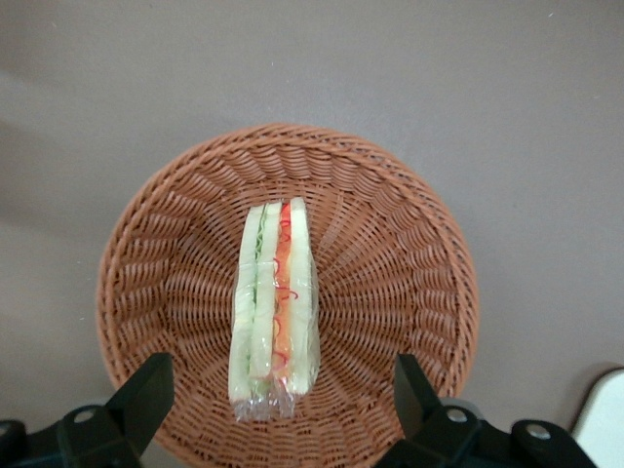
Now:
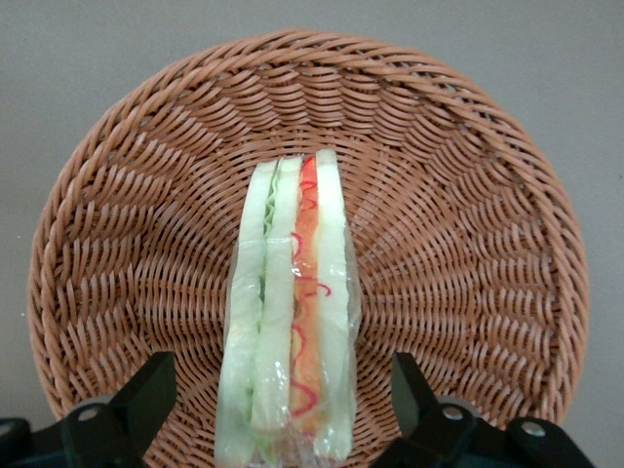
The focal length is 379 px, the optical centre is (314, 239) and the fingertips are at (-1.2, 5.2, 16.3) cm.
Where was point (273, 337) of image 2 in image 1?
[261, 325]
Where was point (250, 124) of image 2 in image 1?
[244, 179]
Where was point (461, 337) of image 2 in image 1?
[402, 326]
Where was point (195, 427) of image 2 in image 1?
[211, 398]
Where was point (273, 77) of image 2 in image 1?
[259, 153]
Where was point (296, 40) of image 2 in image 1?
[275, 130]
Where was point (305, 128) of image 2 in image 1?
[284, 179]
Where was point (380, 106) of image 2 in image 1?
[333, 167]
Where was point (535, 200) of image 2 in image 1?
[437, 230]
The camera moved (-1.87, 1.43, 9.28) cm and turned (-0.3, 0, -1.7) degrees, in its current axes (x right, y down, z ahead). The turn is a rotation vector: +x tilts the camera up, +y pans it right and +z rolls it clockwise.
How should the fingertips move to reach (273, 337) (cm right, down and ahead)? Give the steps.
In image 1: (261, 325)
Lens distortion: small
With the camera's turn undone = (261, 325) rotated by (0.3, 0, 1.7) degrees = (259, 321)
Parallax in y = 321 - 337 = -16 px
Pixels from centre = 321 - 239 = 82 px
Depth = (focal length * move down - pixels from centre * move ahead) / parallax = (379 * 1.43 - 82 * 9.28) / (-16) = (541.97 - 760.96) / (-16) = -218.99 / (-16) = 13.7 cm
Right of the camera = (x - centre x) * depth / focal length = (273 - 314) * 13.7 / 379 = -1.5 cm
Down from the camera = (y - centre y) * depth / focal length = (337 - 239) * 13.7 / 379 = 3.5 cm
Offset = (right, down, depth) - fingertips = (-1.5, 3.5, 13.7) - (-1.2, 5.2, 16.3) = (-0.3, -1.7, -2.6) cm
Is that point where the fingertips would close? no
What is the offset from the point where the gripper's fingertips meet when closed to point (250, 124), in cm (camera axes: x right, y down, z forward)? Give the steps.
In image 1: (244, 179)
Lens distortion: small
With the camera's turn undone = (244, 179) rotated by (0.3, 0, 1.7) degrees = (246, 175)
Parallax in y = 175 - 124 = 51 px
Pixels from centre = 175 - 239 = -64 px
Depth = (focal length * move down - pixels from centre * move ahead) / parallax = (379 * 1.43 - (-64) * 9.28) / 51 = (541.97 - (-593.92)) / 51 = 1135.89 / 51 = 22.3 cm
Right of the camera = (x - centre x) * depth / focal length = (250 - 314) * 22.3 / 379 = -3.8 cm
Down from the camera = (y - centre y) * depth / focal length = (124 - 239) * 22.3 / 379 = -6.8 cm
Offset = (right, down, depth) - fingertips = (-3.8, -6.8, 22.3) - (-1.2, 5.2, 16.3) = (-2.6, -12.0, 6.0) cm
Is that point where the fingertips would close? no
